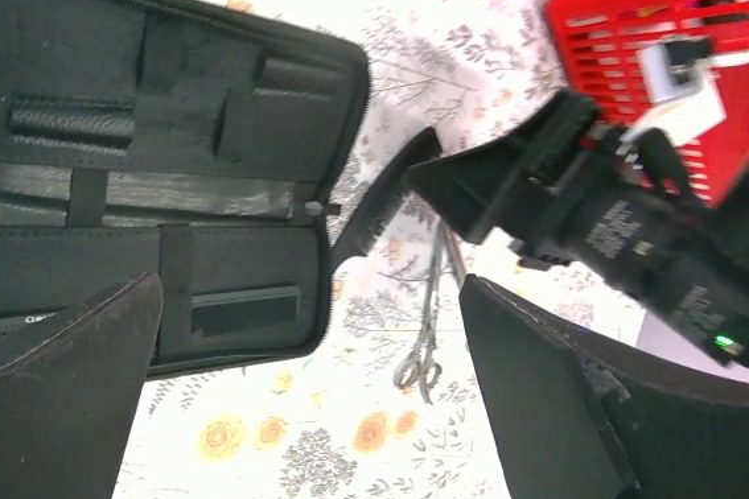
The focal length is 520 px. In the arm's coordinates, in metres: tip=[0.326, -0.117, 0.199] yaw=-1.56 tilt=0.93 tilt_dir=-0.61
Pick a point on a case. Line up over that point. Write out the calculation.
Case: at (155, 153)
Spot straight below the gripper: (126, 215)
Offset right in the image ≈ 0.014 m
Offset up in the image ≈ 0.034 m
Image right, in the arm's axes = (cos(yaw), sin(yaw)) = (cos(-1.56), sin(-1.56)) = (0.011, -1.000)
Image up, in the arm's axes = (-sin(yaw), cos(yaw)) = (1.000, 0.011)
Move = offset right × image right + offset up × image up = 0.014 × (0.011, -1.000) + 0.034 × (1.000, 0.011) = (0.034, -0.014) m
Goal = tip + move = (0.326, -0.117) + (0.034, -0.014) = (0.360, -0.131) m
Length of the move = √(0.034² + (-0.014)²) = 0.037 m
Already lined up (within 0.02 m)? 0.037 ≥ 0.02, so no
